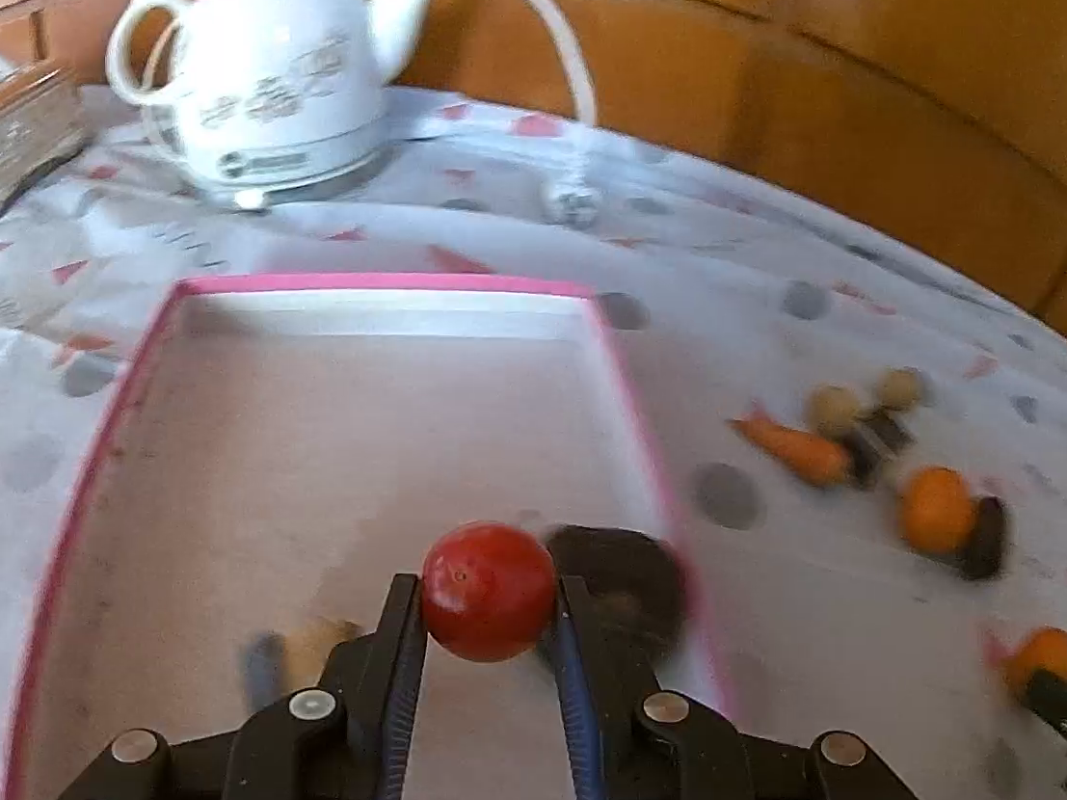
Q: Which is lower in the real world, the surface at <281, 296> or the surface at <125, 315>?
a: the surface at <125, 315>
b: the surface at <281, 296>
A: a
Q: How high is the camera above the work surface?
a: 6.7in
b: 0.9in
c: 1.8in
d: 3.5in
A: a
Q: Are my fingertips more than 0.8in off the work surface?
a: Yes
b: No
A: a
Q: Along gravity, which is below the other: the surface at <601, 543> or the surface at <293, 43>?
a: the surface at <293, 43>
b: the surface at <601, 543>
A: b
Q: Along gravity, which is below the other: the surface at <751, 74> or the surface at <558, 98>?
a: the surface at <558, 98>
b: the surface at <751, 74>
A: a
